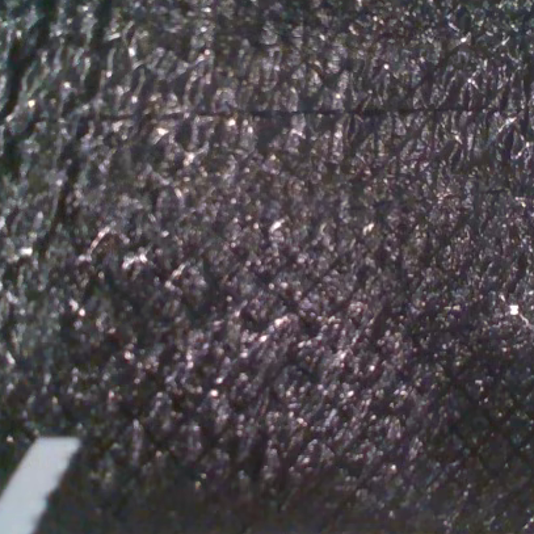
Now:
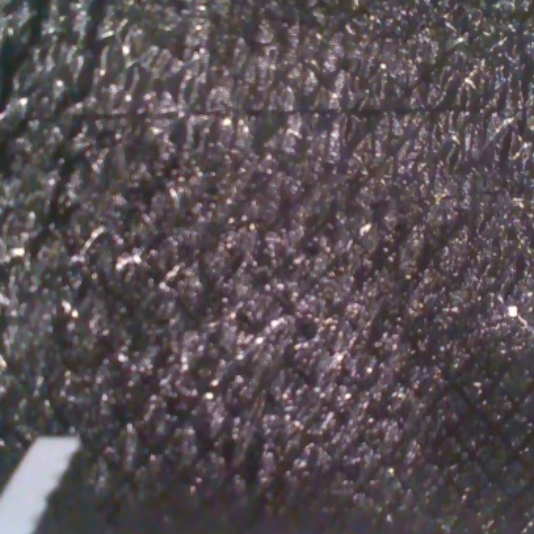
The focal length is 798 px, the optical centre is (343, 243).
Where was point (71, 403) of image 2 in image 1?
[78, 400]
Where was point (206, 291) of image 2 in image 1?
[211, 290]
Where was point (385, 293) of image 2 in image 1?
[387, 291]
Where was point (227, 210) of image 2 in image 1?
[232, 210]
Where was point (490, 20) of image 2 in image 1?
[492, 20]
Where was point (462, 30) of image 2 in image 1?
[465, 30]
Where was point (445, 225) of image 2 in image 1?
[447, 224]
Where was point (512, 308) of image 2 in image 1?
[513, 307]
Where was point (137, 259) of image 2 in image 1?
[142, 258]
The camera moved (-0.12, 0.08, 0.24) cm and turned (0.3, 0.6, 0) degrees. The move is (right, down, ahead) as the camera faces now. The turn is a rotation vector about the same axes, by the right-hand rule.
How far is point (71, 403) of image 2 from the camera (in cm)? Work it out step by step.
Same point in image 1: (78, 400)
Lens distortion: small
Corrected for the turn = (78, 400) rotated by (-0.3, -0.6, 0) degrees = (68, 405)
Disparity in x = 68 - 71 = -3 px, too small to triangulate
Estimated depth: about 17.2 cm
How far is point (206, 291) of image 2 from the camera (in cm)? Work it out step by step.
Same point in image 1: (211, 290)
Lens distortion: small
Corrected for the turn = (211, 290) rotated by (-0.3, -0.6, 0) degrees = (202, 294)
Disparity in x = 202 - 206 = -4 px, too small to triangulate
Estimated depth: about 18.5 cm
